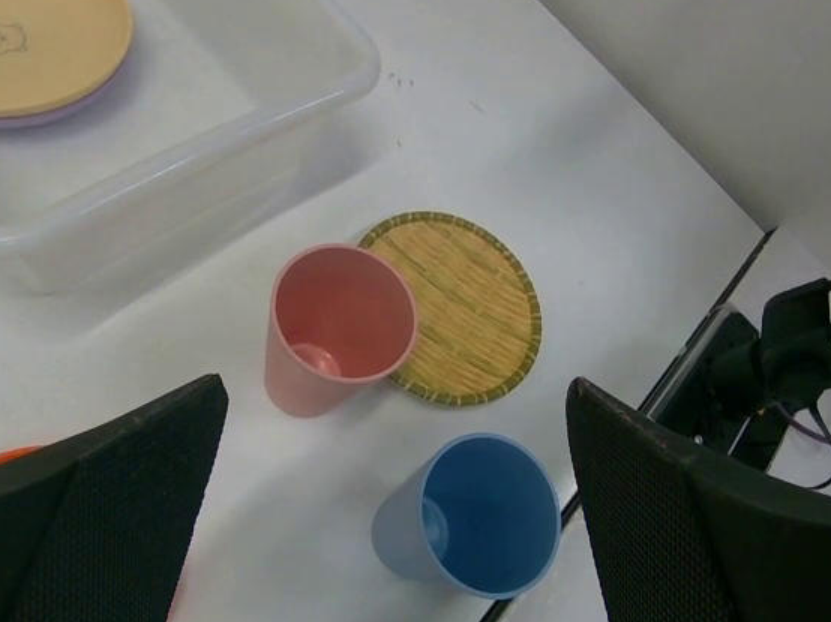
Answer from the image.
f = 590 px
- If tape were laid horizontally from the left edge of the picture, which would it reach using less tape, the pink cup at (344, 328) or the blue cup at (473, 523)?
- The pink cup
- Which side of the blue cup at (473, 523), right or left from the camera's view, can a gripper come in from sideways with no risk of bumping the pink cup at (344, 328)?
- Right
